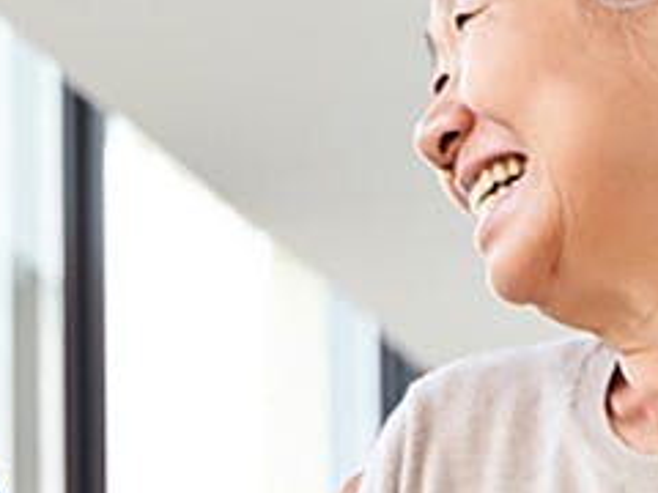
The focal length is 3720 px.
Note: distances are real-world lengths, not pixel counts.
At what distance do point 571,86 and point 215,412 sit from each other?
2.86 metres

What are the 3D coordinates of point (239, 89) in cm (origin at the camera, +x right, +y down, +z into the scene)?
(-9, -16, 385)

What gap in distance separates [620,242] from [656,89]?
0.07 metres

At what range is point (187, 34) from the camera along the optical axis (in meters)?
3.66

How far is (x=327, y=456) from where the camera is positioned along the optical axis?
16.5 feet

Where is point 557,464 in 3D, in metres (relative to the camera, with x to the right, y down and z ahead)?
(0.10, 0.10, 1.64)

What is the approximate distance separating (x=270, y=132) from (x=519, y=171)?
2381 millimetres

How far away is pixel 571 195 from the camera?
1626mm

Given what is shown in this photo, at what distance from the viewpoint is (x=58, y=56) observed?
3.74m

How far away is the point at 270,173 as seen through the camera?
4208 millimetres

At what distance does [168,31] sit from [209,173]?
570 millimetres

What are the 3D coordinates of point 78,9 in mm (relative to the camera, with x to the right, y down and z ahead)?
(-240, -227, 3582)

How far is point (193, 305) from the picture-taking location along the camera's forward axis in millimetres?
4411

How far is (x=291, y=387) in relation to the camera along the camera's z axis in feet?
15.8

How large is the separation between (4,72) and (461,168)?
2313mm

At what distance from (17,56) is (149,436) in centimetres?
55

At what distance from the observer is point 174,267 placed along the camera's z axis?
4.37m

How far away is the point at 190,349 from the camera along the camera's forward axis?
14.4ft
